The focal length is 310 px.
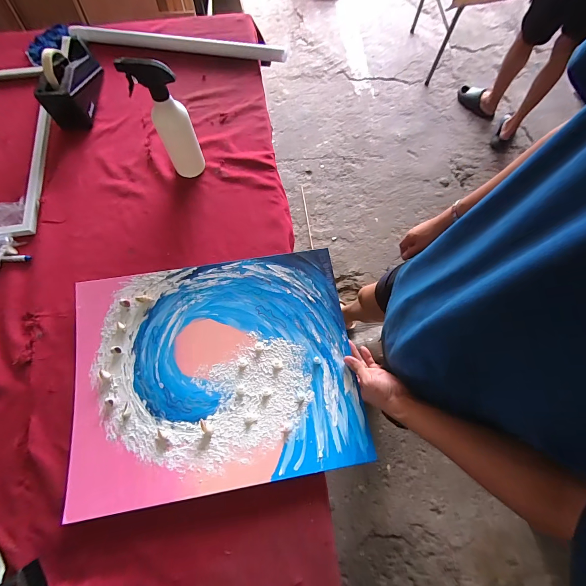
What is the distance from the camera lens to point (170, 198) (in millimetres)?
685

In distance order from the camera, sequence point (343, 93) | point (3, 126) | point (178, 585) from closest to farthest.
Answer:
point (178, 585)
point (3, 126)
point (343, 93)

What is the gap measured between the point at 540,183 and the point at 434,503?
129.7 centimetres

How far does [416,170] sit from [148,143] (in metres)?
1.437

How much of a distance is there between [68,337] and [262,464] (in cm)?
42.8

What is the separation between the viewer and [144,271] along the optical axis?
1.984 feet

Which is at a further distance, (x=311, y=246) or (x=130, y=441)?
(x=311, y=246)

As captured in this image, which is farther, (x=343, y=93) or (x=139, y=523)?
(x=343, y=93)

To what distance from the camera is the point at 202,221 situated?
2.190 ft

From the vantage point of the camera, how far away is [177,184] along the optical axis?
69.4cm

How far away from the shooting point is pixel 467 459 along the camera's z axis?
0.392 m

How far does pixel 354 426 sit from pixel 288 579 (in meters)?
0.244

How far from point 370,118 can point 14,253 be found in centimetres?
183.1

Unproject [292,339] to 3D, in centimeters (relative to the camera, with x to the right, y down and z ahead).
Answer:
(0.0, 8.8, 57.9)

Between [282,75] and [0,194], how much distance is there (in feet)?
5.742

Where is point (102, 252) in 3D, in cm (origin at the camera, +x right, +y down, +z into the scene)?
(-39.4, -8.3, 63.2)

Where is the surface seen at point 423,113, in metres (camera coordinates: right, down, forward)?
(0.785, -1.076, 1.831)

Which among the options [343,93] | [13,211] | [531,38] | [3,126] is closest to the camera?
[13,211]

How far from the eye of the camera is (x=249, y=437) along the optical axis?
0.518m

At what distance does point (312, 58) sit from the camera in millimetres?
1952

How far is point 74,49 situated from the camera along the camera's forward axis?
0.730 m

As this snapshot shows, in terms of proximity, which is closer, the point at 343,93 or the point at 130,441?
the point at 130,441

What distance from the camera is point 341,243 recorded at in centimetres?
152.6
